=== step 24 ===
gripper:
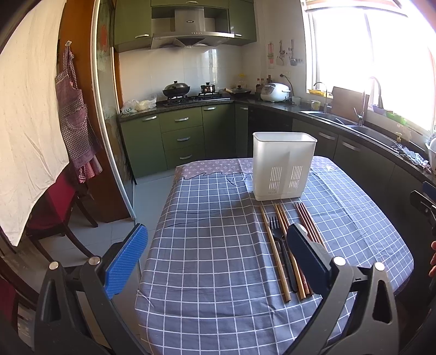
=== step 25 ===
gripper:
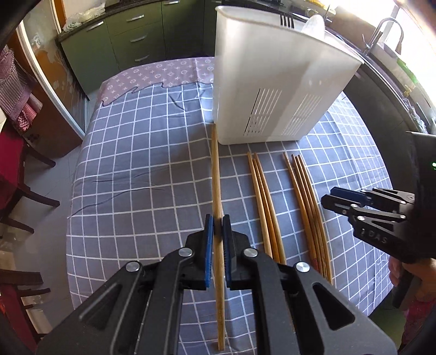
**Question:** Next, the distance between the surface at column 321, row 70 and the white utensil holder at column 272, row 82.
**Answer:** Somewhere around 5 centimetres.

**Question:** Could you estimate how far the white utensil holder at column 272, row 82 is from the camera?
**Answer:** 12 centimetres, roughly.

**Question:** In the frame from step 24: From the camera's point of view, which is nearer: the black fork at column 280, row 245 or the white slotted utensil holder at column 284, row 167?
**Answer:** That would be the black fork.

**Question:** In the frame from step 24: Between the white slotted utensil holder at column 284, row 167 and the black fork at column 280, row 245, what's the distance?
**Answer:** 17 centimetres

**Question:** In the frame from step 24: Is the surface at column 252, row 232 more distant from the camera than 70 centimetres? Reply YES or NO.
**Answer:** NO

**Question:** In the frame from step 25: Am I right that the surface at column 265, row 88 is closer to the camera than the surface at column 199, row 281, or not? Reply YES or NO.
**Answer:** NO

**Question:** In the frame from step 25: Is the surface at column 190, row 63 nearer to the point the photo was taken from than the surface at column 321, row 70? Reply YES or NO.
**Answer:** NO

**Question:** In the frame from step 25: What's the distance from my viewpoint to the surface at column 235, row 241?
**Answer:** Somewhere near 9 centimetres.

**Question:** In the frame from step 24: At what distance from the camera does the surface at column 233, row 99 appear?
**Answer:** It's about 177 centimetres away.

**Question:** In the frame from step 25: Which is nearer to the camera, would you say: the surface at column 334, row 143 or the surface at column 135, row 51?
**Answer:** Should be the surface at column 334, row 143.

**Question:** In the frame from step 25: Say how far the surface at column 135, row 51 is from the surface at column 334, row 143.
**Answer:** It comes to 165 centimetres.

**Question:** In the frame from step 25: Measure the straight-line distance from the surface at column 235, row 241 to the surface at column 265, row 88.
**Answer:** Around 13 centimetres.

